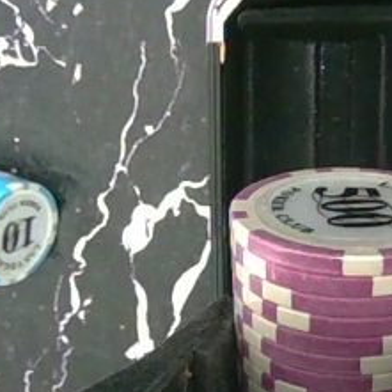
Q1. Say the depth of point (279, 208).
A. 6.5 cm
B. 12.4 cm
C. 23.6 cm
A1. B

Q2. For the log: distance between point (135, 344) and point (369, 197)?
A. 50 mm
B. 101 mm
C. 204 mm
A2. C

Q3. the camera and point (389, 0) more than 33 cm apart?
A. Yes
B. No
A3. B

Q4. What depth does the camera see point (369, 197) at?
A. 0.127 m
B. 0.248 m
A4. A

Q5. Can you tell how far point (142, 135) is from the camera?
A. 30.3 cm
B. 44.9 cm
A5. A

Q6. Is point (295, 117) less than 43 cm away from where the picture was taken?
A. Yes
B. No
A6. A

